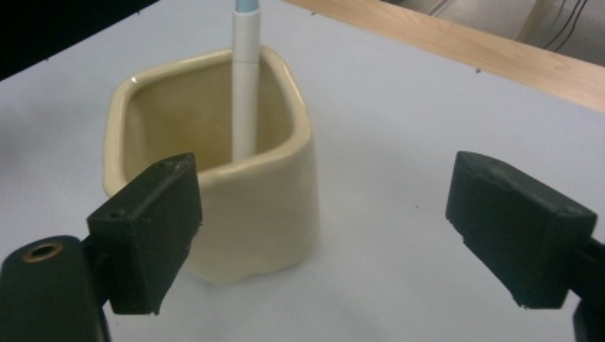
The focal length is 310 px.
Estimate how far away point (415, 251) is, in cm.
20.1
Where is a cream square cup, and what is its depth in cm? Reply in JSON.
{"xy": [216, 187], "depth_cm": 11.9}
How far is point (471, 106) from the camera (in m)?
0.267
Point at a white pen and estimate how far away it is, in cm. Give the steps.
Pixel: (244, 86)
Edge pixels: (233, 81), (258, 81)
Size in the image = 258 - 233 = 25 px
Physical size ~ 1.2 cm
Distance from the camera = focal length * physical size / size in the image = 310 * 1.2 / 25 = 14.9 cm
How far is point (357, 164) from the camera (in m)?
0.242
